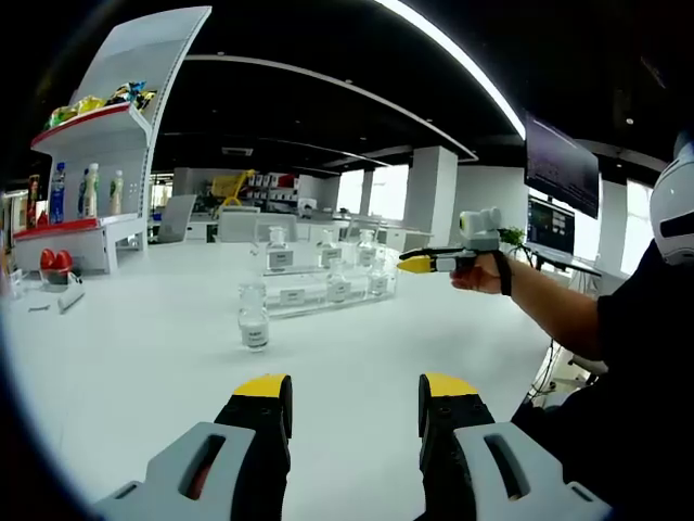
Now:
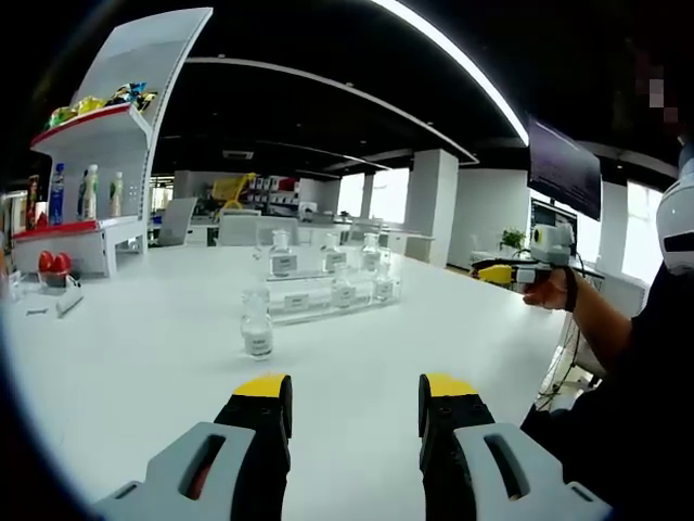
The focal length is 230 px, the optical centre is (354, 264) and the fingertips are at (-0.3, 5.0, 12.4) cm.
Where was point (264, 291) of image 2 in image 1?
[260, 285]
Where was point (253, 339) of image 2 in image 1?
[249, 331]
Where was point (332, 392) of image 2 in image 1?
[326, 383]
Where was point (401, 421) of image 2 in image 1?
[399, 418]
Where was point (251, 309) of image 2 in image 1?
[247, 303]
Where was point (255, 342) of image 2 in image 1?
[251, 334]
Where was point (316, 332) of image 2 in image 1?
[311, 326]
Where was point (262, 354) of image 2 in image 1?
[258, 346]
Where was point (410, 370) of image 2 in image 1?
[405, 365]
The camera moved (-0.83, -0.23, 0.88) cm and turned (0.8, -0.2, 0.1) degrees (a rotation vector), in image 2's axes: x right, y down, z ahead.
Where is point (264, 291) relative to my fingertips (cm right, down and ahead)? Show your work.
Same point in image 1: (260, 285)
Lens distortion: small
Corrected for the turn = (260, 285) rotated by (-0.8, 0.2, -0.1) degrees = (261, 288)
Shift in x = 261 - 264 = -3 px, too small to triangulate
Estimated depth ~ 28.5 cm
Right of the camera ~ -11.9 cm
Down from the camera ~ 3.6 cm
From the fingertips = (right, down, depth) - fingertips = (-11.9, 3.6, 28.5) - (-0.3, 5.0, 12.4) = (-11.6, -1.4, 16.1) cm
If I closed now, would that point be between the fingertips? no
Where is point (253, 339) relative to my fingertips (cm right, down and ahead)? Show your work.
Same point in image 1: (249, 331)
Lens distortion: too large to triangulate
Estimated depth ~ 26.4 cm
Right of the camera ~ -13.0 cm
Down from the camera ~ 9.7 cm
From the fingertips = (right, down, depth) - fingertips = (-13.0, 9.7, 26.4) - (-0.3, 5.0, 12.4) = (-12.7, 4.7, 14.0) cm
If I closed now, would that point be between the fingertips? no
